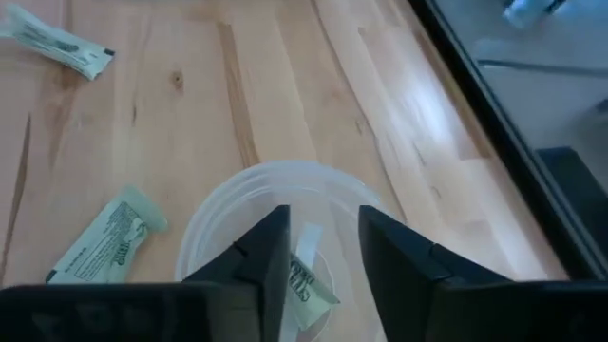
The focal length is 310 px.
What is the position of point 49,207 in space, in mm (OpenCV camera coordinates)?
(-132, 20, 161)

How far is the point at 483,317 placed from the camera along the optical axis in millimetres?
46

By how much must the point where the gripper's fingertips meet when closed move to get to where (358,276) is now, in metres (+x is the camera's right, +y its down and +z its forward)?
(0.024, 0.048, 0.080)

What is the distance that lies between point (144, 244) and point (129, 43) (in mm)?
155

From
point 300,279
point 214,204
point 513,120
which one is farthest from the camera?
point 513,120

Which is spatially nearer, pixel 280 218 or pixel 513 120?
pixel 280 218

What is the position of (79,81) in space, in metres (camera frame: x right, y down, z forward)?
(-0.146, -0.057, 0.201)

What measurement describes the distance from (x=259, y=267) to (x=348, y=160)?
6.97 inches

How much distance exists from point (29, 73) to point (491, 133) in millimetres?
369

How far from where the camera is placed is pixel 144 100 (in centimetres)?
20.8

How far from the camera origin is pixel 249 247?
0.239 ft

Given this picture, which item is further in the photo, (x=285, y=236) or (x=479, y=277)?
(x=285, y=236)

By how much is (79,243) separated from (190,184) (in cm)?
6.2

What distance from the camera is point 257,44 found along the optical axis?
0.267 meters

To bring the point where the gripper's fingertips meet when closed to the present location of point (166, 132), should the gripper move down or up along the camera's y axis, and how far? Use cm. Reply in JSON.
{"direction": "up", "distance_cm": 4.2}

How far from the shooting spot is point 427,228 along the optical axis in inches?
8.79

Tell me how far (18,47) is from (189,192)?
150mm

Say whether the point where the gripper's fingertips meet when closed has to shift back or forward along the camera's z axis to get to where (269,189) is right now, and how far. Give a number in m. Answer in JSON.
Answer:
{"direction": "forward", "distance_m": 0.042}

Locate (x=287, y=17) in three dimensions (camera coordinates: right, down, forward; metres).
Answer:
(-0.014, -0.146, 0.297)

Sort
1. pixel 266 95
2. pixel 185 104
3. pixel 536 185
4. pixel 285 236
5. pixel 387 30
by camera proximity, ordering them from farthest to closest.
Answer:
1. pixel 387 30
2. pixel 536 185
3. pixel 266 95
4. pixel 185 104
5. pixel 285 236

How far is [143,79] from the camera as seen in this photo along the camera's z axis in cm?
21.6

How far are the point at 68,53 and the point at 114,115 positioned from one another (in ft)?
0.170

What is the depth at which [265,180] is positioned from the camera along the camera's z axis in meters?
0.146

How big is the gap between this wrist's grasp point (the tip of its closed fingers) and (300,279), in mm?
76

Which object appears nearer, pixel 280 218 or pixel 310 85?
pixel 280 218

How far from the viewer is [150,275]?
0.521ft

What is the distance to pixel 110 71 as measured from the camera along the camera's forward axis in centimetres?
21.1
